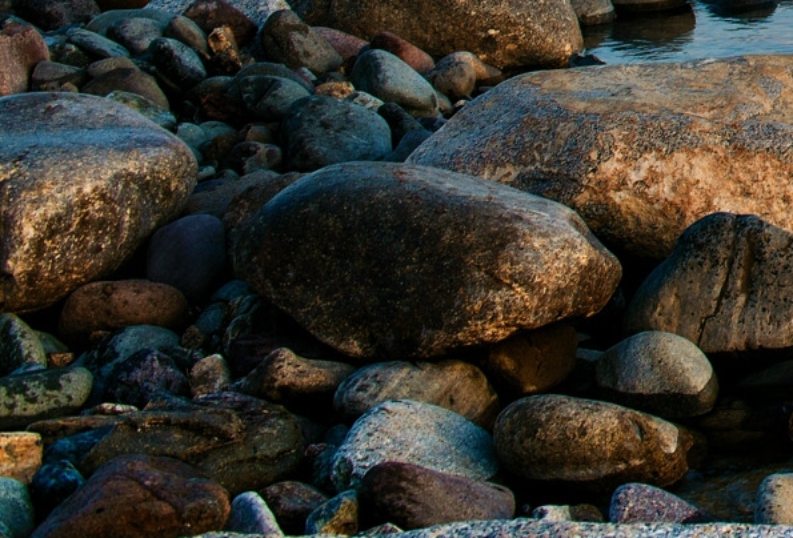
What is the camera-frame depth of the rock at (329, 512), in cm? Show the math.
Edge pixels: (306, 521), (359, 521)
Physical size across the line of sight ≈ 19.4 cm
Size in the image = 359 − 306 = 53 px
Focal length ≈ 1190 px
Distance from the camera = focal length × physical size ÷ size in the image = 1190 × 19.4 ÷ 53 = 435.6 cm
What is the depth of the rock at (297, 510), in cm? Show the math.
Edge pixels: (259, 491), (305, 524)
Physical size across the line of sight ≈ 21.8 cm
Size in the image = √((305 − 259)² + (524 − 491)²) = 57 px
Distance from the camera = focal length × physical size ÷ size in the image = 1190 × 21.8 ÷ 57 = 455.1 cm
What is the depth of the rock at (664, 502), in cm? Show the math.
Edge pixels: (608, 516), (706, 517)
Physical size across the line of sight ≈ 37.7 cm
Size in the image = √((706 − 608)² + (517 − 516)²) = 98 px
Distance from the camera = focal length × physical size ÷ size in the image = 1190 × 37.7 ÷ 98 = 457.8 cm
